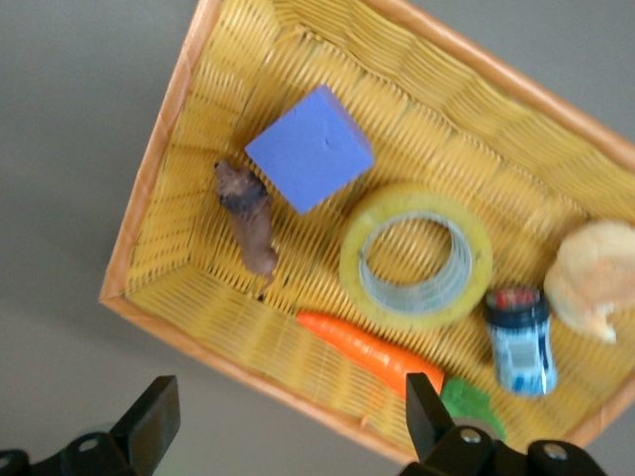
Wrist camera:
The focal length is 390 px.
Operator: closer to camera: the spot at (525, 367) or the tray at pixel (155, 163)?
Robot: Pretty sure it's the tray at pixel (155, 163).
Operator: Guess how far the spot at (583, 422) is from the lens. Round it.
Robot: The spot at (583, 422) sits about 31 centimeters away.
Operator: From the camera, how far is the blue-labelled can at pixel (521, 342)? Round it.
Robot: Roughly 30 centimeters.
Operator: How far from the camera would you say the carrot at pixel (371, 351) is? Round it.
Robot: It's 34 centimeters away.
Operator: What's the camera depth reading for the spot at (14, 179)? Round it.
Robot: Around 34 centimeters.
Operator: Is the spot at (571, 235) nearer the camera than the spot at (7, 182), or is it the reverse?
Robot: The closer one is the spot at (571, 235).
Operator: I'd like to know which is nearer the camera: the spot at (580, 186) or the spot at (221, 254).
Robot: The spot at (580, 186) is nearer the lens.
